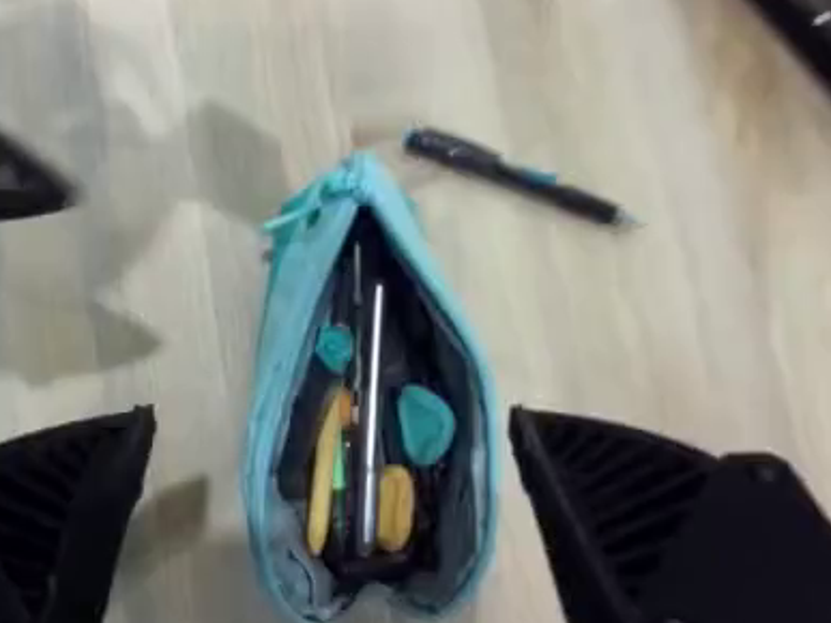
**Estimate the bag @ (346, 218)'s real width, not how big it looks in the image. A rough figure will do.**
Width-wise, the bag @ (346, 218) comes in at 10 centimetres.

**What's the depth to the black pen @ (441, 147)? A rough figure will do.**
The camera depth at the black pen @ (441, 147) is 45 centimetres.

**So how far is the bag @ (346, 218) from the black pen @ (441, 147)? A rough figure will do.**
Taking depth into account, the bag @ (346, 218) and the black pen @ (441, 147) are 13 centimetres apart.

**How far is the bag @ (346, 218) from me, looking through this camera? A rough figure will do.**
Looking through the camera, the bag @ (346, 218) is about 34 centimetres away.

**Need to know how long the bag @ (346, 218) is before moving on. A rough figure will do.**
In the real world, the longest dimension of the bag @ (346, 218) is about 20 centimetres.

